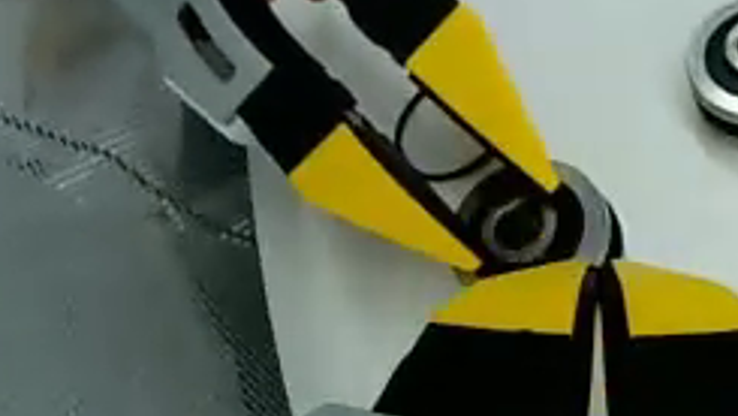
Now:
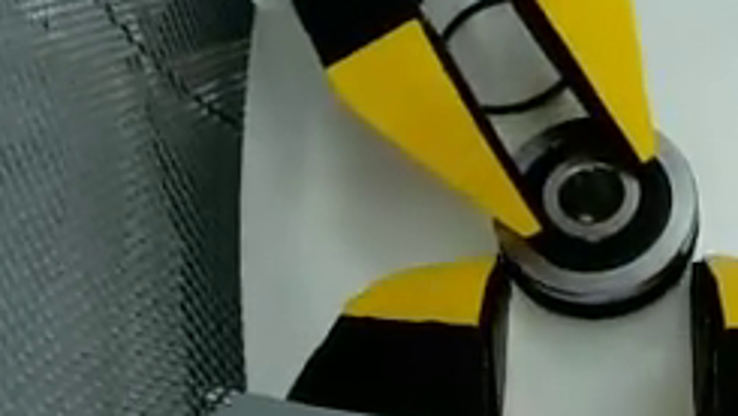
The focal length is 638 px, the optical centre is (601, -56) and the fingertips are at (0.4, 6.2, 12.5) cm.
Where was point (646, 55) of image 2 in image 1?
[526, 110]
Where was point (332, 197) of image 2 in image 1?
[338, 272]
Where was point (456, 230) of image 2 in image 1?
[429, 278]
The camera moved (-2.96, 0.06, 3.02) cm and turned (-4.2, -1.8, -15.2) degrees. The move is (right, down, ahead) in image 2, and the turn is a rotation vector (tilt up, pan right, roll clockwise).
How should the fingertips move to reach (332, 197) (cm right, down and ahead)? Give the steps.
Match in image 1: (338, 272)
Lens distortion: too large to triangulate
Depth by eye ≈ 14.3 cm
Right of the camera ≈ -6.8 cm
Down from the camera ≈ 6.4 cm
Offset = (right, down, depth) - fingertips = (-6.8, 6.4, 14.3) - (0.4, 6.2, 12.5) = (-7.2, 0.2, 1.8) cm
Between the fingers? no
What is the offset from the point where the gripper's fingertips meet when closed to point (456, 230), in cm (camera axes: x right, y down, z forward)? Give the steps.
Match in image 1: (429, 278)
Lens distortion: too large to triangulate
Depth by eye ≈ 13.5 cm
Right of the camera ≈ -3.4 cm
Down from the camera ≈ 6.6 cm
Offset = (right, down, depth) - fingertips = (-3.4, 6.6, 13.5) - (0.4, 6.2, 12.5) = (-3.8, 0.4, 1.0) cm
Between the fingers? maybe
